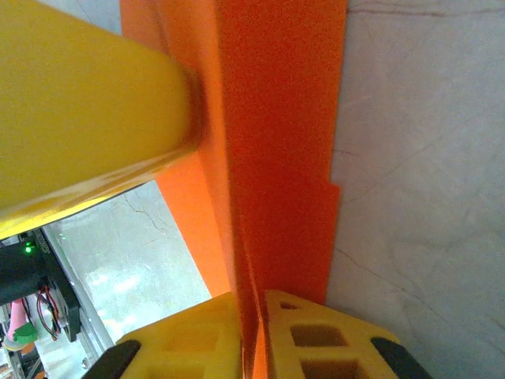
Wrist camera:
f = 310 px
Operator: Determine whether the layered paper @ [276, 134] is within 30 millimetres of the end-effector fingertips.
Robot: Nope.
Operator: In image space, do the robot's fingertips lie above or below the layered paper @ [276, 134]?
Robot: Below.
